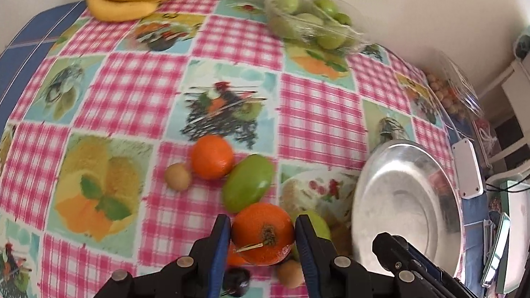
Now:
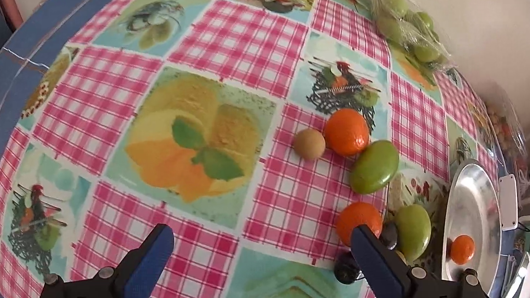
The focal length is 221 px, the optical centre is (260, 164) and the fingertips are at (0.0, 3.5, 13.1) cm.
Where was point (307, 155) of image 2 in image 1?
[175, 187]
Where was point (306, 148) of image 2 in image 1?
[171, 182]
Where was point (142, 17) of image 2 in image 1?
[55, 87]
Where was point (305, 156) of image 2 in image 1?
[175, 188]
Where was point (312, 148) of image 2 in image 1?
[175, 181]
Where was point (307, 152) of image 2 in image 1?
[174, 185]
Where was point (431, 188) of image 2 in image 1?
[341, 185]
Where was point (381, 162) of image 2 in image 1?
[244, 180]
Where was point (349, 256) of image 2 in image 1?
[231, 272]
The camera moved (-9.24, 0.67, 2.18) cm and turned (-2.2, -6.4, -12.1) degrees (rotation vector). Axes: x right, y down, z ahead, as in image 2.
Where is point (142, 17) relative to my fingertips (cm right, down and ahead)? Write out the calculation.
Same point in image 1: (55, 87)
Lens distortion: too large to triangulate
Depth by eye ≈ 19.5 cm
Right of the camera ≈ -14.5 cm
Down from the camera ≈ -17.9 cm
From the fingertips = (right, down, depth) - fingertips = (-14.5, -17.9, 19.5) - (0.0, 3.5, 13.1) = (-14.5, -21.4, 6.4) cm
Between the fingers? no
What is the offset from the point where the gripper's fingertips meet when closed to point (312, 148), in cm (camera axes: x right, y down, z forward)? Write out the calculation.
Same point in image 1: (175, 181)
Lens distortion: small
Without the rotation = (175, 181) rotated by (2.2, 6.4, 12.1) degrees = (201, 157)
Parallax in x = 201 - 312 = -111 px
Pixels from centre = 201 - 260 = -59 px
Depth = (focal length · move right - pixels from centre · move ahead) / parallax = (221 · (-9.24) - (-59) · 2.18) / (-111) = (-2042.04 - (-128.62)) / (-111) = -1913.42 / (-111) = 17.2 cm
Right of the camera = (x - centre x) · depth / focal length = (312 - 260) · 17.2 / 221 = 4.0 cm
Down from the camera = (y - centre y) · depth / focal length = (148 - 164) · 17.2 / 221 = -1.2 cm
From the fingertips = (right, down, depth) - fingertips = (4.0, -1.2, 17.2) - (0.0, 3.5, 13.1) = (4.0, -4.7, 4.1) cm
Between the fingers? no
